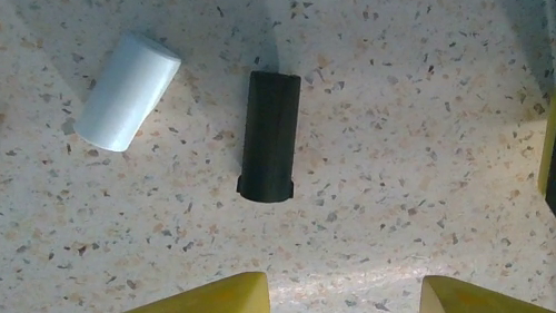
Measure longest side of the white cap.
[A] 0.032 m
[B] 0.076 m
[C] 0.117 m
[D] 0.049 m
A

